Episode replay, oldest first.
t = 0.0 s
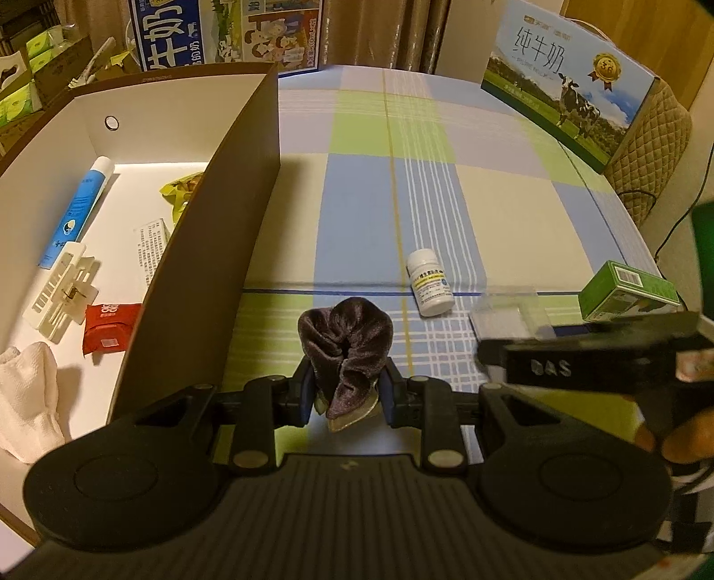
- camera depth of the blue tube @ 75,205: 25.5 centimeters
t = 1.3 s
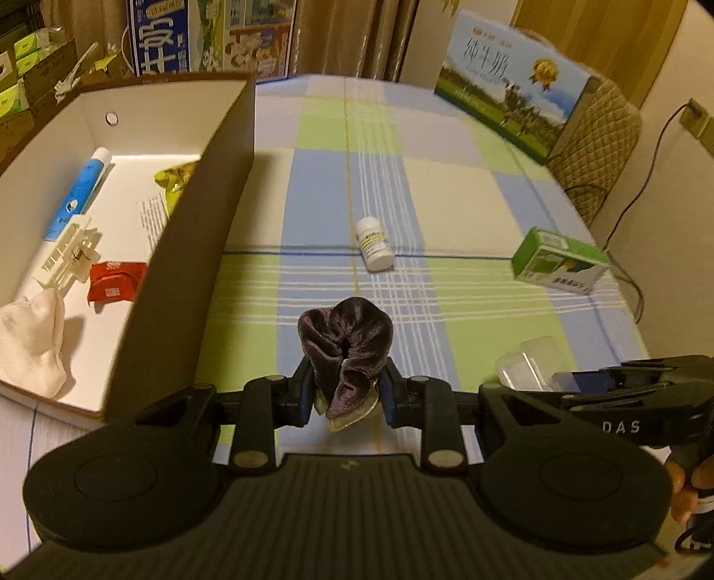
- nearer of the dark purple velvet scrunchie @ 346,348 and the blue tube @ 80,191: the dark purple velvet scrunchie
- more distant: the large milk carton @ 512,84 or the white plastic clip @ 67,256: the large milk carton
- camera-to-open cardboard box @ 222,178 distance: 25.1 centimeters
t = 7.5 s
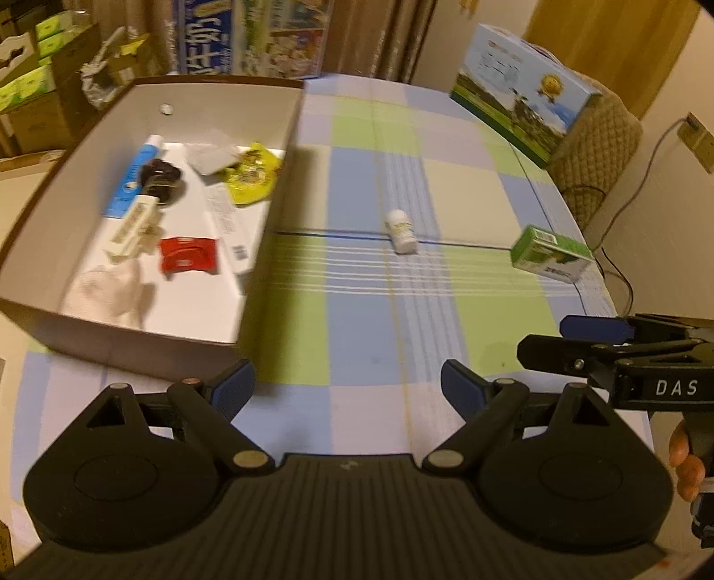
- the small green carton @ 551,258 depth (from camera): 38.2 centimeters
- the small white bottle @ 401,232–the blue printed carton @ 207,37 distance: 44.8 centimeters
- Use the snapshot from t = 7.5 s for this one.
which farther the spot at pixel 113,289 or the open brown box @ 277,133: the open brown box @ 277,133
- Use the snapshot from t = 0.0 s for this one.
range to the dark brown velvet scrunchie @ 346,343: 12.8 centimeters
